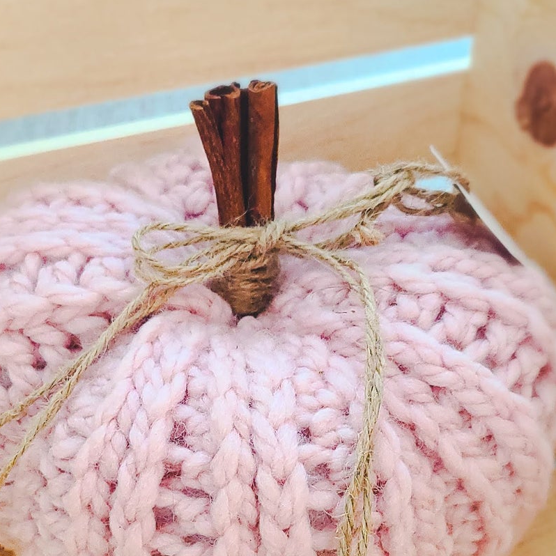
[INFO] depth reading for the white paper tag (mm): 424
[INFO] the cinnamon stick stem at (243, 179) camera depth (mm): 401
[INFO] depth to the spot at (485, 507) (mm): 396
